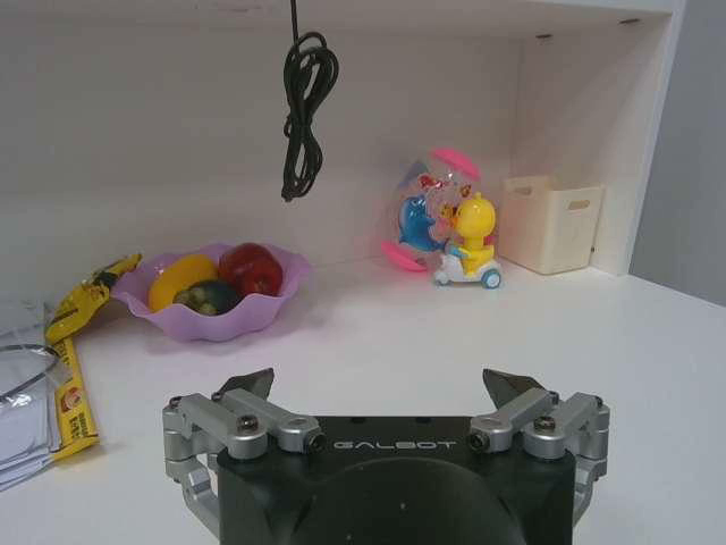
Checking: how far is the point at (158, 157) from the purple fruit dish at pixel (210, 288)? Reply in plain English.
Looks like 20.6 centimeters.
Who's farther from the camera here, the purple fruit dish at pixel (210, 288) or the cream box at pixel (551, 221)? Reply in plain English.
The cream box, by depth.
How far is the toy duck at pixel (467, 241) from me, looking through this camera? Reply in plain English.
Maybe 58.4 centimeters.
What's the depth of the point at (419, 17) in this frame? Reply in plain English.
50.9 centimeters, roughly.
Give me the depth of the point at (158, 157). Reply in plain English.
About 54.9 centimeters from the camera.
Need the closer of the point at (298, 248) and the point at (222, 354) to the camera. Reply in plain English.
The point at (222, 354) is closer.
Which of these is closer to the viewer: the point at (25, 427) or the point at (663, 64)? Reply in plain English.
Closer: the point at (25, 427)
